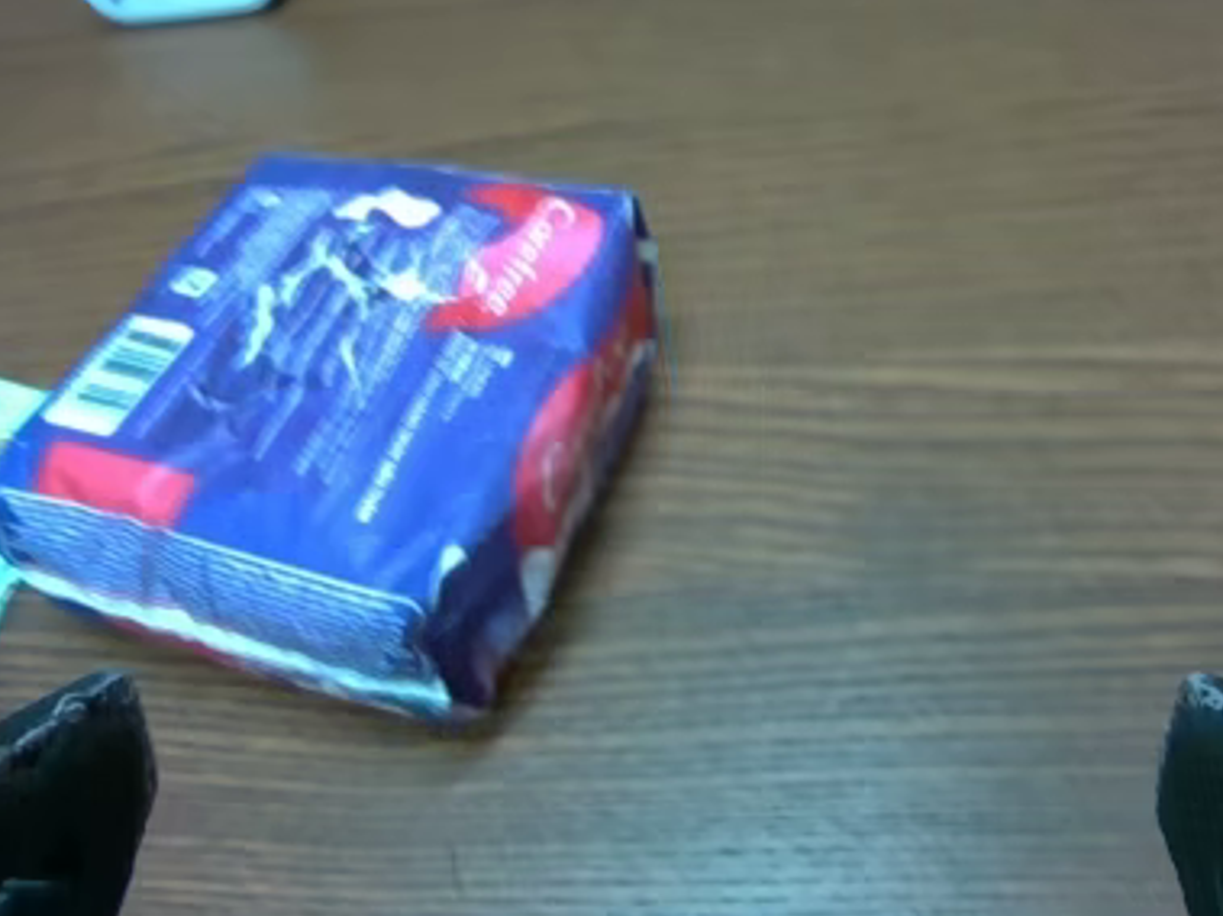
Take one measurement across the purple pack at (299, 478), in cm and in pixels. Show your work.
Actual size ≈ 13.1 cm
Endpoints: (230, 662), (416, 167)
Size in the image = sqrt((416 - 230)^2 + (662 - 167)^2) = 529 px
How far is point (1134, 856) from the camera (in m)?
0.20
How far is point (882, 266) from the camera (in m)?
0.32
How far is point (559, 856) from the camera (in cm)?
21.2
